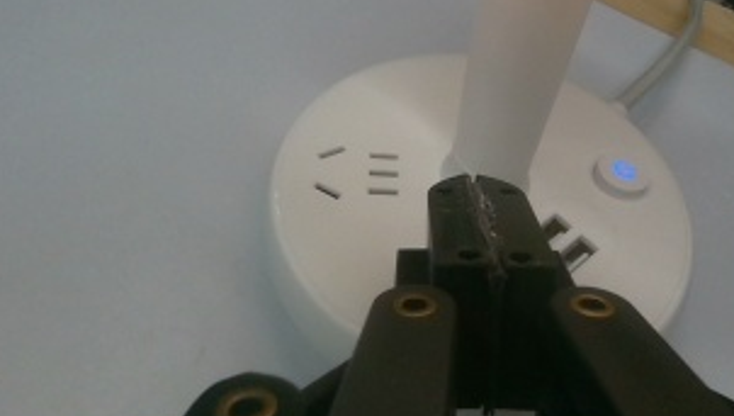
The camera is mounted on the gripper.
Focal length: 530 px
Tell me how far into the scene the blue-lit button sits, measured from the camera. Report lengths in m.
Answer:
0.145
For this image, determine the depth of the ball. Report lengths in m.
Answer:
Not in the image
Where in the image do you see the white stem, and how far from the camera (in m)?
Answer:
(531, 27), 0.098 m
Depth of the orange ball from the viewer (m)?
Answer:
Not in view
